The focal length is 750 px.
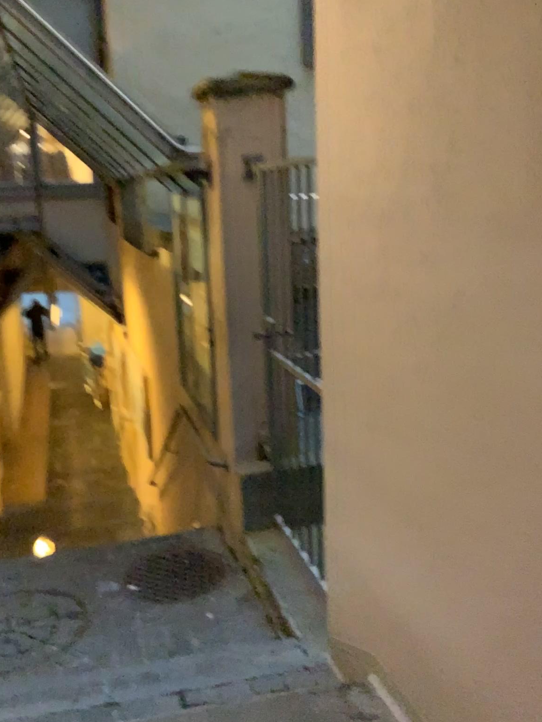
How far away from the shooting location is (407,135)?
5.23ft

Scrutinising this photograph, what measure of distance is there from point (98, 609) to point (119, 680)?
3.05ft

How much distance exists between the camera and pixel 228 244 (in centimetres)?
358

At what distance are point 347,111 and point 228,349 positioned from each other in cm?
190

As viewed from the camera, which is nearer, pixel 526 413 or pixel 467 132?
pixel 526 413

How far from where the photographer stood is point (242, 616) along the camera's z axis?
127 inches

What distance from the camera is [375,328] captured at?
1.88 metres

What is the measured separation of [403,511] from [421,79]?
0.98 m

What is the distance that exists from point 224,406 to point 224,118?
1380mm

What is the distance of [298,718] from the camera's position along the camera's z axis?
6.28 feet

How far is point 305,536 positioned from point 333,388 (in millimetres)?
1506

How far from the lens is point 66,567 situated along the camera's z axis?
3841 millimetres

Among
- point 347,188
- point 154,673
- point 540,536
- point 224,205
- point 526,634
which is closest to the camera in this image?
point 540,536

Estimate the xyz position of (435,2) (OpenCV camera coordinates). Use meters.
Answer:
(0.32, -0.69, 1.43)

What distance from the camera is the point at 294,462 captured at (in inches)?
131

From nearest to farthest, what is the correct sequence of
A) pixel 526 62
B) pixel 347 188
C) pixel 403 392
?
pixel 526 62
pixel 403 392
pixel 347 188

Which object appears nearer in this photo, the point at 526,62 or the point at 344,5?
the point at 526,62

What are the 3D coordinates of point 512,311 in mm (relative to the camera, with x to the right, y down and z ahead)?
(400, -82, 1249)

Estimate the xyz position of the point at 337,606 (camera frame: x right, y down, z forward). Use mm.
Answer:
(203, 755, 2335)

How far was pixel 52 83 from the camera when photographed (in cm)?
400

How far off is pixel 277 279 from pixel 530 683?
237 centimetres

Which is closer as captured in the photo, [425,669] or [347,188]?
[425,669]

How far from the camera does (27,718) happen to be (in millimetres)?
2200
